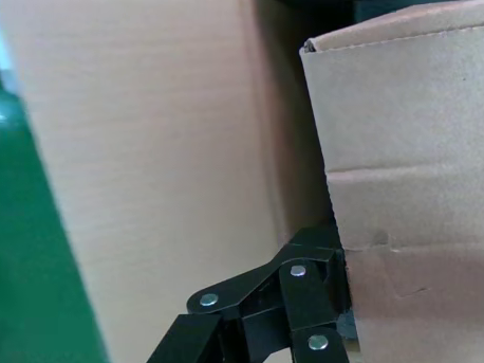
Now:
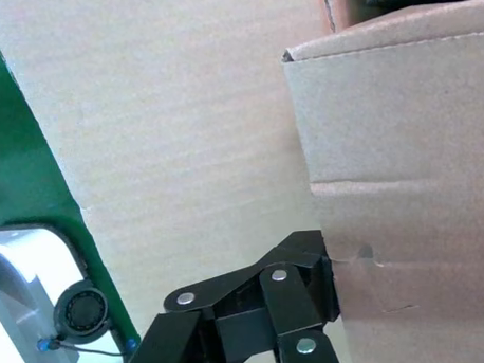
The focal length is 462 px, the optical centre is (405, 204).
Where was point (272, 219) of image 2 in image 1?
[188, 138]
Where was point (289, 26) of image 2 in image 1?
[213, 1]
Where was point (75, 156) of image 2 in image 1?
[35, 70]
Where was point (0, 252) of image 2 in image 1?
out of view
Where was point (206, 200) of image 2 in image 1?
[138, 117]
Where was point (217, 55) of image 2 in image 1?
[159, 12]
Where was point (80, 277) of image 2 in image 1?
out of view
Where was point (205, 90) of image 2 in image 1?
[147, 36]
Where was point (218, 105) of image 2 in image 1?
[155, 48]
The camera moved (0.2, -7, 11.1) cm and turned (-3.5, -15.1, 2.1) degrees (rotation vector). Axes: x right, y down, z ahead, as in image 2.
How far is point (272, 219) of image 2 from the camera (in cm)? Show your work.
In image 1: (188, 138)
Lens distortion: small
With the camera's turn undone = (188, 138) rotated by (3.5, 15.1, -2.1) degrees = (319, 121)
Disparity in y = 121 - 219 = -98 px
Pixels from centre = 121 - 204 = -83 px
Depth = (focal length * move down - pixels from centre * move ahead) / disparity = (462 * (-7) - (-83) * 11.1) / (-98) = (-3234 - (-921.3)) / (-98) = -2312.7 / (-98) = 23.6 cm
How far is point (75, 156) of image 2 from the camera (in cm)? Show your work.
In image 1: (35, 70)
Lens distortion: too large to triangulate
Depth: about 20.6 cm
